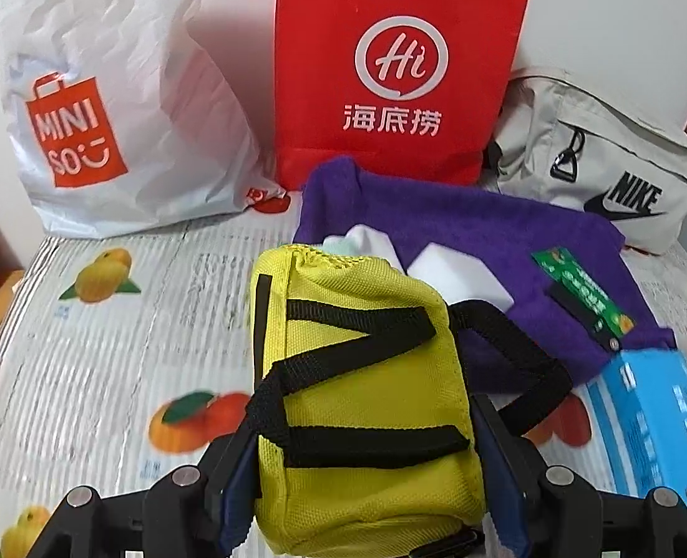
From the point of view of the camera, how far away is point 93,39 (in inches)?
7.22

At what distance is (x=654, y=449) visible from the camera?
174 mm

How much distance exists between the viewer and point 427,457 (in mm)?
95

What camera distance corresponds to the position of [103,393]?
232 millimetres

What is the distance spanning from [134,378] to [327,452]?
0.216m

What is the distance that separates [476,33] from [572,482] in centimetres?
35.7

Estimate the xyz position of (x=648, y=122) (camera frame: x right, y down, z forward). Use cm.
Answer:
(39.0, -21.5, 35.1)

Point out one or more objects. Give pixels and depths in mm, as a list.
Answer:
- yellow pouch [366,401]: 106 mm

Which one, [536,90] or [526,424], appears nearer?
[526,424]

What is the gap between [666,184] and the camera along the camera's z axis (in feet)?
1.167

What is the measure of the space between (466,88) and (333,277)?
0.970 feet

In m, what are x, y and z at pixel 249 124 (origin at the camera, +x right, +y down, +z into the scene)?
(-0.098, -0.159, 0.363)

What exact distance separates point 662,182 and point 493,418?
18.81 inches

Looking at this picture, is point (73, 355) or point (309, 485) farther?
point (73, 355)

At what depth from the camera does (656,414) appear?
189mm

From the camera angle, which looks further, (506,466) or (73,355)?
(73,355)

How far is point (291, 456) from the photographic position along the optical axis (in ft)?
0.295

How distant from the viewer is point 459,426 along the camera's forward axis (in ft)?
0.332
